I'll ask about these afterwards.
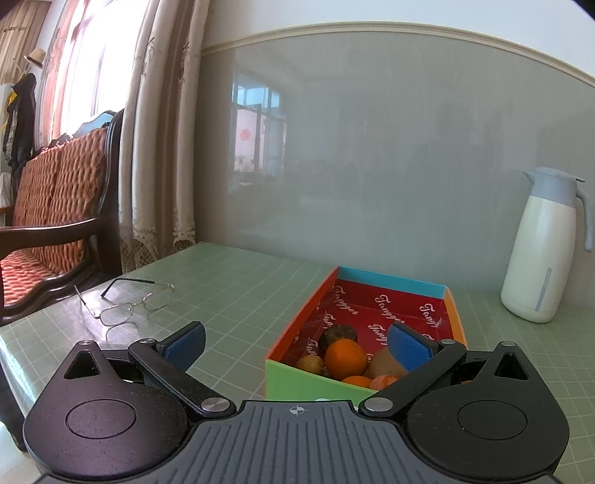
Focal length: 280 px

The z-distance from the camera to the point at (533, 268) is 33.8 cm.
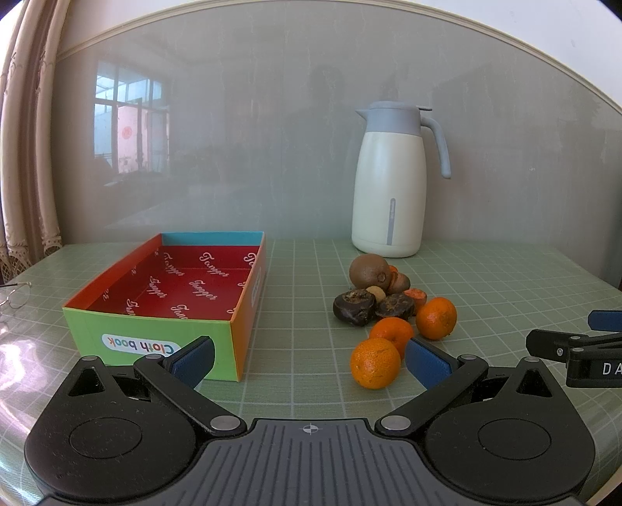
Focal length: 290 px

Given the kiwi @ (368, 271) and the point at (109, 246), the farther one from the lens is the point at (109, 246).
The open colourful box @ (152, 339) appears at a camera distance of 19.2 cm.
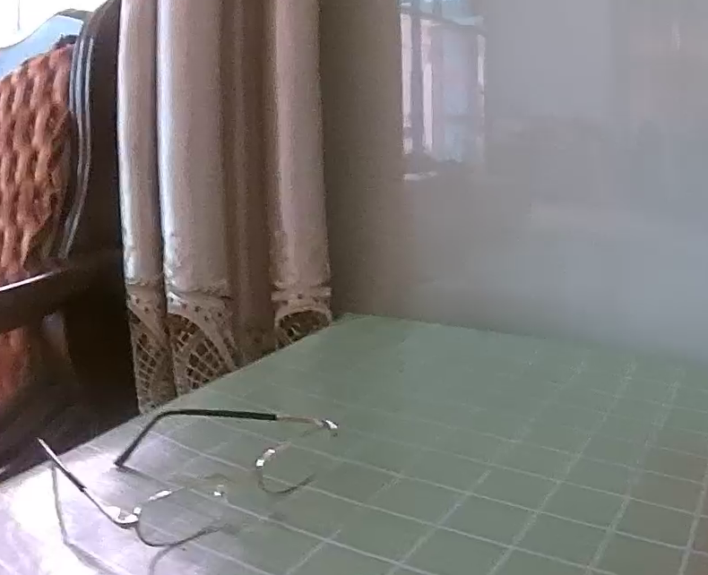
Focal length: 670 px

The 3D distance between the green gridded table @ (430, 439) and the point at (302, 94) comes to 38.8 cm.
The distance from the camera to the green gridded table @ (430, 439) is 37.4 cm.
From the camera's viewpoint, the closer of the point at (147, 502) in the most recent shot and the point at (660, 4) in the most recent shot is the point at (147, 502) in the most recent shot.
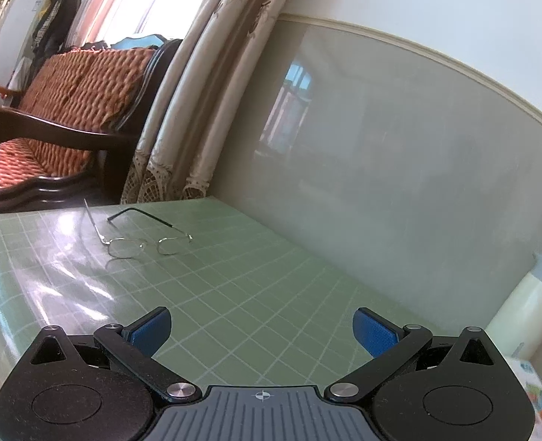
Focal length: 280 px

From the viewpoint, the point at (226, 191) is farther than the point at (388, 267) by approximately 16.4 cm.
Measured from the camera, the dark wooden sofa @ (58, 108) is 82.4 cm away.
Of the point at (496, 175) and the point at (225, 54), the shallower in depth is the point at (496, 175).
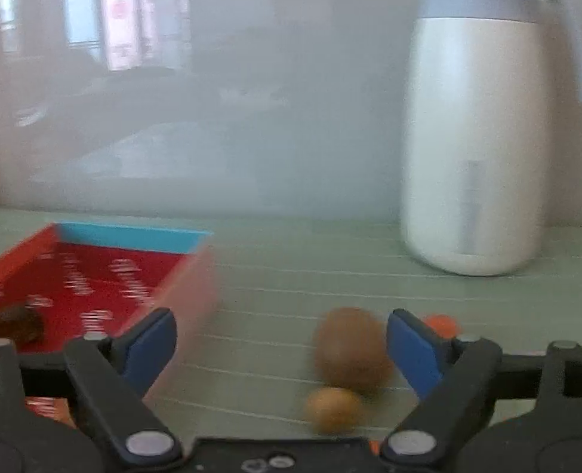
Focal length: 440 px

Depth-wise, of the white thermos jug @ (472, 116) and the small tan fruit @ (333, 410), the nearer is the small tan fruit.
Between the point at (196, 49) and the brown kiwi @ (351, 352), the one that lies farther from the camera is the point at (196, 49).
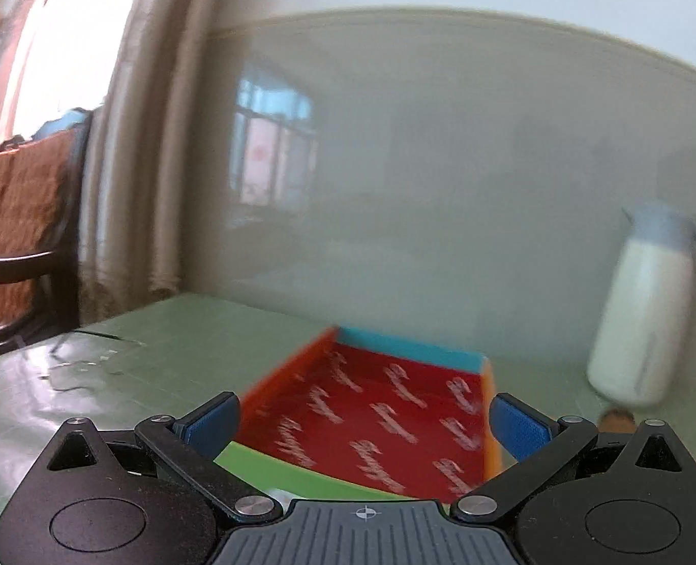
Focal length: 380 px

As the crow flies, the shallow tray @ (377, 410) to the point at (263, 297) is 38.7 cm.
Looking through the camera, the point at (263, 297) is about 67.4 cm away.
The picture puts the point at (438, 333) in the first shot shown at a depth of 33.2 cm.
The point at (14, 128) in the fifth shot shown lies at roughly 57.7 cm from the camera.
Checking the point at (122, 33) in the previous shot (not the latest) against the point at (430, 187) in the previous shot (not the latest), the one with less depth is the point at (430, 187) in the previous shot (not the latest).
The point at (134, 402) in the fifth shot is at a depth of 6.8 cm.
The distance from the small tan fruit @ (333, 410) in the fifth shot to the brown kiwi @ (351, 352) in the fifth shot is 3.3 cm.
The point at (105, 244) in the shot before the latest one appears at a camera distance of 36.8 cm.
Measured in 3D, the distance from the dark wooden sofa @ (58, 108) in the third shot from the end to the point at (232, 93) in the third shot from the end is 81.8 cm.
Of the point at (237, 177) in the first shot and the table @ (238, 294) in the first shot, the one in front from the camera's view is the table @ (238, 294) in the first shot.
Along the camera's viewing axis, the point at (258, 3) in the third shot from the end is 54.9 cm out.
